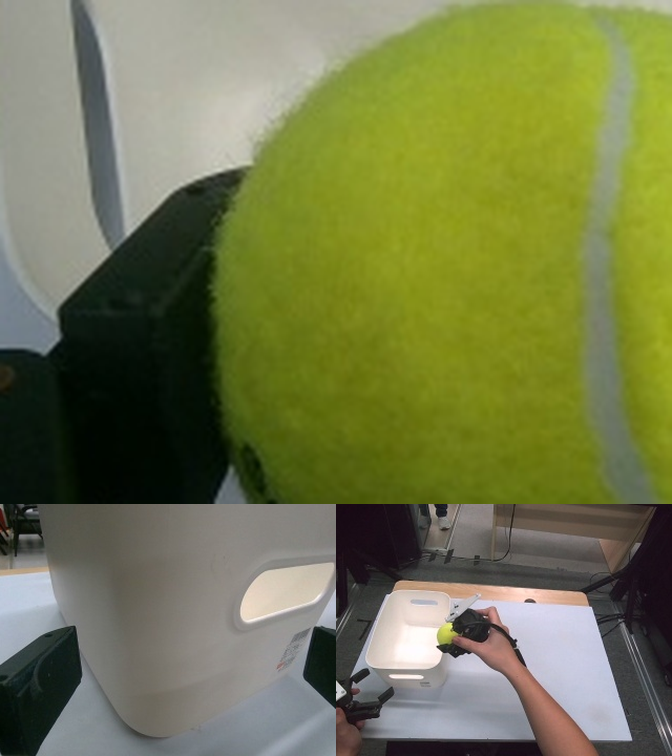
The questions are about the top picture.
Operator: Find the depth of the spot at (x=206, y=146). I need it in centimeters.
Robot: about 30.0 centimeters
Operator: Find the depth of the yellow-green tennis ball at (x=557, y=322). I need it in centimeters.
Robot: about 5.4 centimeters
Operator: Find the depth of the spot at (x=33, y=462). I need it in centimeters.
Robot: about 6.6 centimeters
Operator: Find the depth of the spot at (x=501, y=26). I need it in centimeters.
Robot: about 6.6 centimeters
